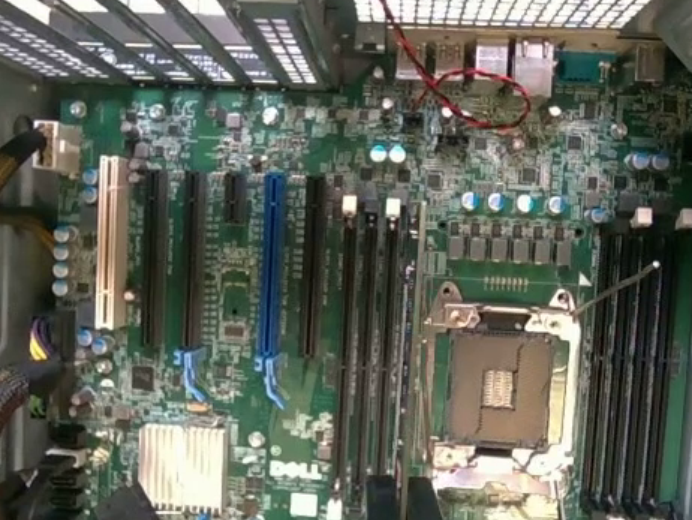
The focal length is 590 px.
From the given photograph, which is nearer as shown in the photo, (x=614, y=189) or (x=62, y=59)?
(x=62, y=59)

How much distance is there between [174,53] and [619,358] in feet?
0.82

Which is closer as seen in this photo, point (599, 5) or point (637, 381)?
point (599, 5)

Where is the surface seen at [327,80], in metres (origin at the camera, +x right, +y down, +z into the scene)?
(-0.009, -0.085, 0.281)

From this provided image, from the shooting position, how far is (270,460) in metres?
0.30

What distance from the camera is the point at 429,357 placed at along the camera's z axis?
296mm

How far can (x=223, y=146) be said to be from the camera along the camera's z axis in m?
0.30

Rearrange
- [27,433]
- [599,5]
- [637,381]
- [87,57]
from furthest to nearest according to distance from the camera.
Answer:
[27,433], [637,381], [87,57], [599,5]

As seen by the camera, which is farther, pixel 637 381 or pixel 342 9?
pixel 637 381

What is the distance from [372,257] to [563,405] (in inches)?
4.78

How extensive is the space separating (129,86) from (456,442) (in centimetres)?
24.7

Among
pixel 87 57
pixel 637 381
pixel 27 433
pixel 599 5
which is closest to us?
pixel 599 5

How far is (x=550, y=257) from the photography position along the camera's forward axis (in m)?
0.29

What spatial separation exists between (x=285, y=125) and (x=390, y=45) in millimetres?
65

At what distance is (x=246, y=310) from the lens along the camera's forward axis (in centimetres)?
30.4

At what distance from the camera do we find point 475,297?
0.964ft

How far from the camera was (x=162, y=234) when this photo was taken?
30.1cm

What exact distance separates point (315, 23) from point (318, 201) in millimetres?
97

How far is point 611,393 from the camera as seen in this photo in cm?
28.7

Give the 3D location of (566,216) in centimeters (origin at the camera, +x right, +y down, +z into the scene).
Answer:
(10.9, -2.1, 28.9)

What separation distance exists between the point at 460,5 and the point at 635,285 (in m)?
0.16

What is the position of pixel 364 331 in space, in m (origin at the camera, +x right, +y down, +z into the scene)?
(0.009, 0.036, 0.297)

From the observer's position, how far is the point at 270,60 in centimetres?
25.2
